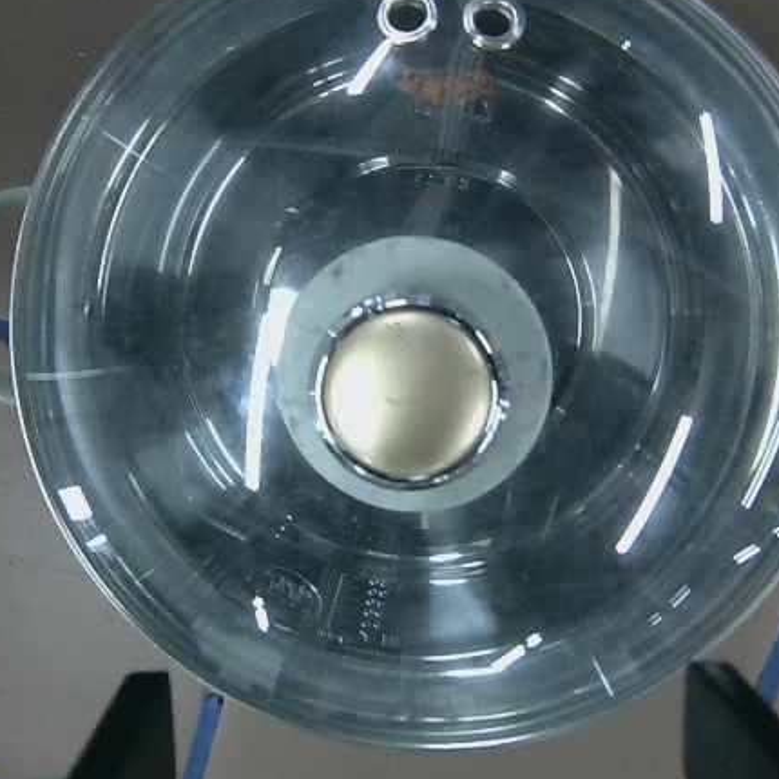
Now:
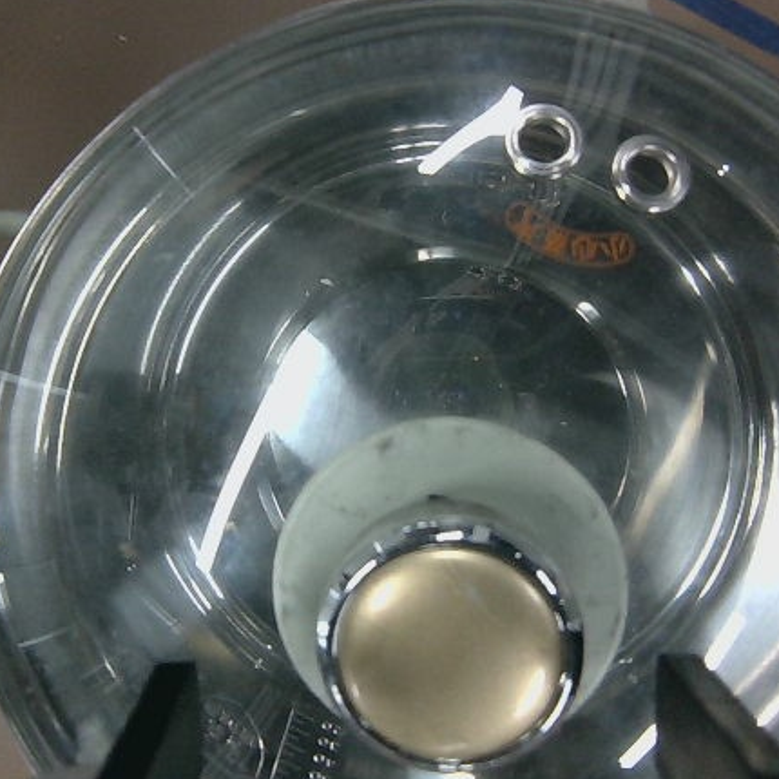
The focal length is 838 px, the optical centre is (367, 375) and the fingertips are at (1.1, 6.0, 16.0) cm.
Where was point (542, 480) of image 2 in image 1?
[461, 270]
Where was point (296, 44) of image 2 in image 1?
out of view
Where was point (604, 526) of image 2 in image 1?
[519, 296]
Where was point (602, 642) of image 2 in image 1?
[536, 386]
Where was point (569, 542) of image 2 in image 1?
[493, 311]
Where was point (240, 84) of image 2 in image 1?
[175, 36]
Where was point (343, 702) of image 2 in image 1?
[340, 451]
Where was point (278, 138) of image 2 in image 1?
[221, 80]
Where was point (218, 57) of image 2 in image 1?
[152, 17]
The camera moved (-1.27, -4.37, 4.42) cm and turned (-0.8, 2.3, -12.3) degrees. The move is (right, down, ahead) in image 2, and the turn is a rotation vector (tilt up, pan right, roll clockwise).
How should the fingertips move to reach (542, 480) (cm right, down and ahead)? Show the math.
Same point in image 1: (461, 270)
Lens distortion: small
With the camera's turn undone = (461, 270) rotated by (0.8, -2.3, 12.3) degrees = (449, 277)
Parallax in y = 277 - 480 = -203 px
Pixels from centre = 277 - 375 = -98 px
Depth = (focal length * move down - pixels from centre * move ahead) / parallax = (838 * (-4.37) - (-98) * 4.42) / (-203) = (-3662.06 - (-433.16)) / (-203) = -3228.9 / (-203) = 15.9 cm
Right of the camera = (x - centre x) * depth / focal length = (542 - 367) * 15.9 / 838 = 3.3 cm
Down from the camera = (y - centre y) * depth / focal length = (480 - 375) * 15.9 / 838 = 2.0 cm
From the fingertips = (right, down, depth) - fingertips = (3.3, 2.0, 15.9) - (1.1, 6.0, 16.0) = (2.2, -4.0, -0.1) cm
Between the fingers? no
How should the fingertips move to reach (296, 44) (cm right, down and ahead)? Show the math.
Same point in image 1: out of view, so can't triangulate
Estimated depth ≈ 18.1 cm
Right of the camera = (x - centre x) * depth / focal length = (296 - 367) * 18.1 / 838 = -1.5 cm
Down from the camera = (y - centre y) * depth / focal length = (44 - 375) * 18.1 / 838 = -7.1 cm
From the fingertips = (right, down, depth) - fingertips = (-1.5, -7.1, 18.1) - (1.1, 6.0, 16.0) = (-2.6, -13.1, 2.1) cm
Between the fingers? no
